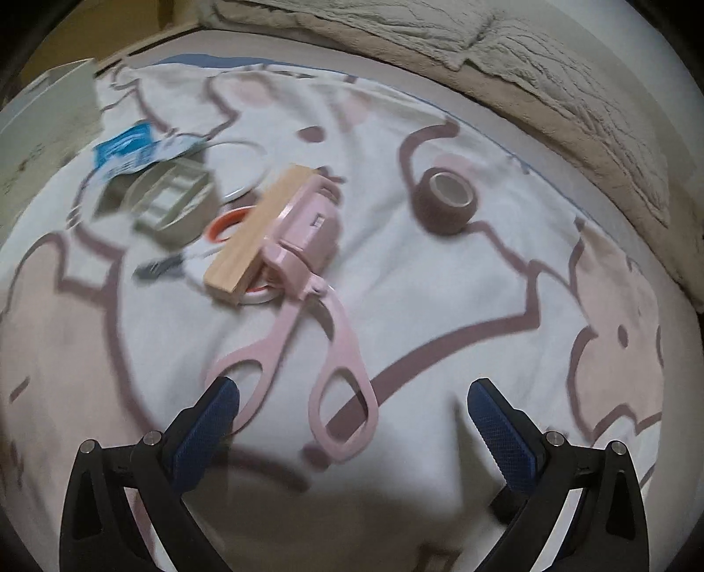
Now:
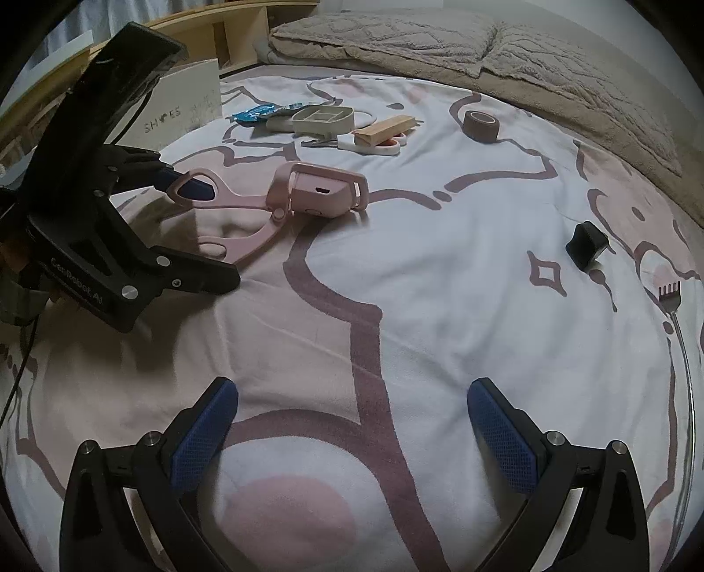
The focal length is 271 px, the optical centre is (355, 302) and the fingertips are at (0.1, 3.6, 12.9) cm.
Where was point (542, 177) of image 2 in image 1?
[515, 326]
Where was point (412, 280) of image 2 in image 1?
out of view
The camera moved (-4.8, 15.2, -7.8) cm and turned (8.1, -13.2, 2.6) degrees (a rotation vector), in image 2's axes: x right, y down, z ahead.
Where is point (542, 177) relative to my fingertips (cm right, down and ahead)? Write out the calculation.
In image 1: (515, 326)
Lens distortion: too large to triangulate
Depth ≈ 19.9 cm
Right of the camera ≈ 18.5 cm
Down from the camera ≈ -12.3 cm
Offset = (right, down, depth) - fingertips = (18.5, -12.3, 19.9) - (0.1, 3.6, 12.9) = (18.4, -15.9, 7.0) cm
Would closing now pinch that exact spot? no
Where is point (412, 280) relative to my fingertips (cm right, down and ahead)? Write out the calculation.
In image 1: out of view, so can't triangulate
Depth ≈ 13.0 cm
Right of the camera = (x - centre x) * depth / focal length = (412 - 355) * 13.0 / 271 = 2.7 cm
Down from the camera = (y - centre y) * depth / focal length = (280 - 302) * 13.0 / 271 = -1.1 cm
Offset = (right, down, depth) - fingertips = (2.7, -1.1, 13.0) - (0.1, 3.6, 12.9) = (2.6, -4.7, 0.1) cm
Would closing now pinch that exact spot? no
